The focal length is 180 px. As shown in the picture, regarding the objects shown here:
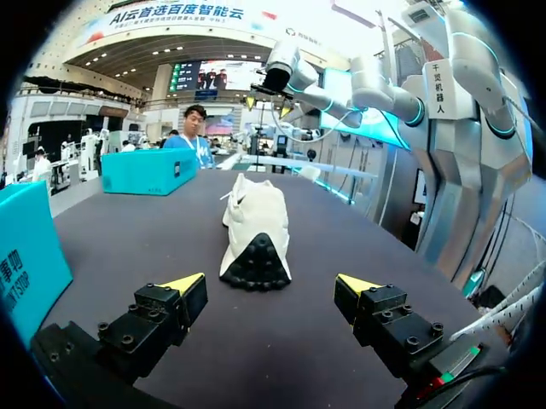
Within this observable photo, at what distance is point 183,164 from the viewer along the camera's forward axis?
0.64m

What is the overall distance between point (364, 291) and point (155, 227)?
37.0 centimetres

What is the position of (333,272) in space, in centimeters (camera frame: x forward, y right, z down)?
(25.5, 9.5, 9.8)

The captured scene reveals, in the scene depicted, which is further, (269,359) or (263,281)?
(263,281)

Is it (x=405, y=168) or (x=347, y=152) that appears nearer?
(x=405, y=168)

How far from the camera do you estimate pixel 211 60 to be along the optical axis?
194.38 inches

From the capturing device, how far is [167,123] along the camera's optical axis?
564.2 centimetres

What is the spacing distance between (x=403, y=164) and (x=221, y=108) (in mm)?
6556

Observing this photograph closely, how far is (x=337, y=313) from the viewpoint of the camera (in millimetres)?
175

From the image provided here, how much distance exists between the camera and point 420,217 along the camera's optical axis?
4.724 feet

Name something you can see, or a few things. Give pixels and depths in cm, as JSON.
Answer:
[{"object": "shoe", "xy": [254, 226], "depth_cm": 18.5}]

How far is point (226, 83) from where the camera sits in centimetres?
545.7

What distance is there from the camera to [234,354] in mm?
118

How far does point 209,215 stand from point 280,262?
0.27 m

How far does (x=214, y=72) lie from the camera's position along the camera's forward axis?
16.958 feet

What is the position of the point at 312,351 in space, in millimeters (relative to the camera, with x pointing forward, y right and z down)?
(127, 39, 134)

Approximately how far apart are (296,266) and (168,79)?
8137 mm

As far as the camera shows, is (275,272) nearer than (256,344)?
No
